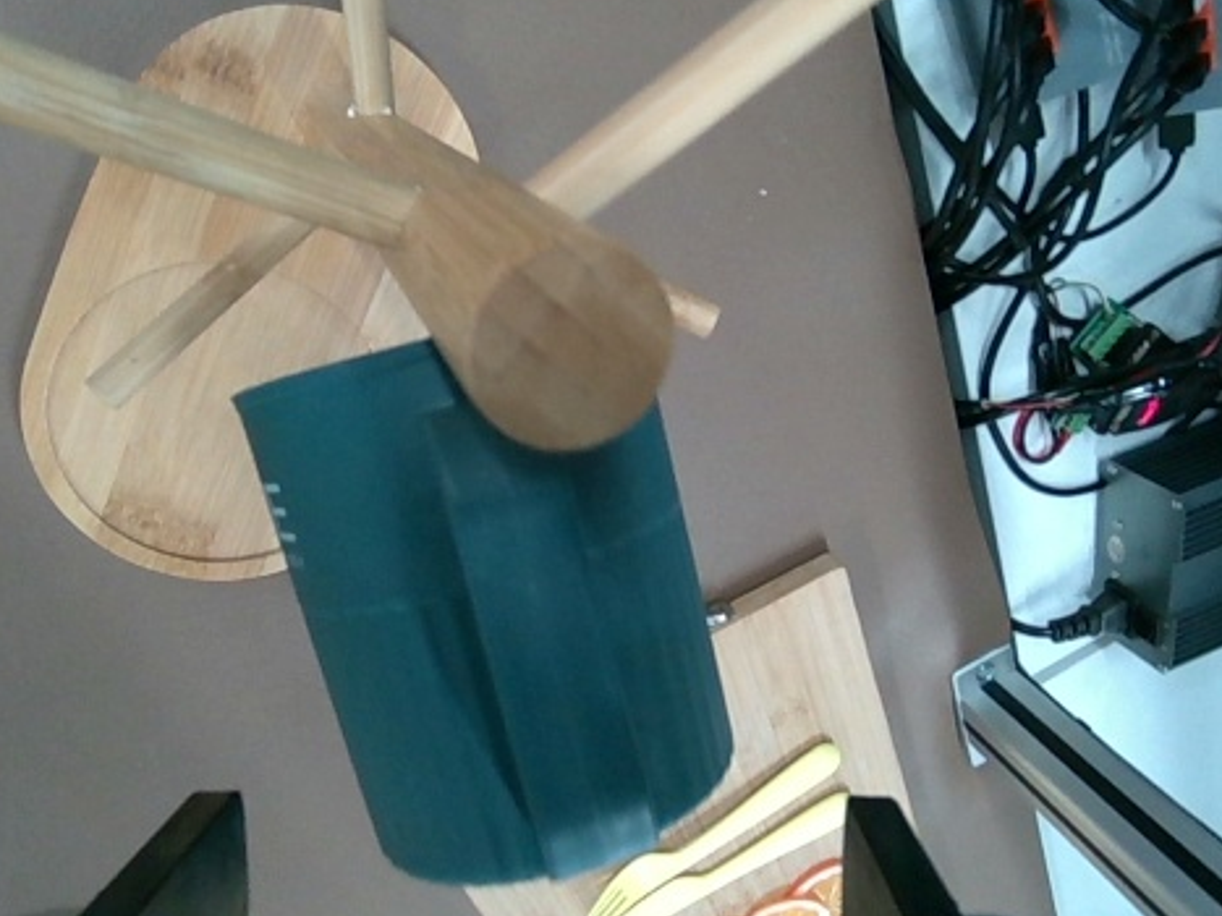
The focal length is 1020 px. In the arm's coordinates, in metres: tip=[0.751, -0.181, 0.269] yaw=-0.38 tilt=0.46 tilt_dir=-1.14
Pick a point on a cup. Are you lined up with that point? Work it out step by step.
Cup: at (508, 616)
Where the gripper would land: (345, 380)
Offset right in the picture ~ -0.006 m, ignoring height (the point only appears right of the landing spot because of the viewpoint)
Offset up in the picture ~ 0.053 m, ignoring height (the point only appears below the landing spot because of the viewpoint)
Picture right, in the arm's axes = (cos(yaw), sin(yaw)) = (cos(-0.38), sin(-0.38)) = (0.929, -0.371)
Picture up, in the arm's axes = (-sin(yaw), cos(yaw)) = (0.371, 0.929)
Move = offset right * picture right + offset up * picture up = -0.006 * (0.929, -0.371) + 0.053 * (0.371, 0.929) = (0.014, 0.051) m
New position = tip + move = (0.751, -0.181) + (0.014, 0.051) = (0.765, -0.130) m
Distance to move = sqrt(0.014**2 + 0.051**2) = 0.053 m
Lined up (within 0.02 m)? 0.053 >= 0.02, so no
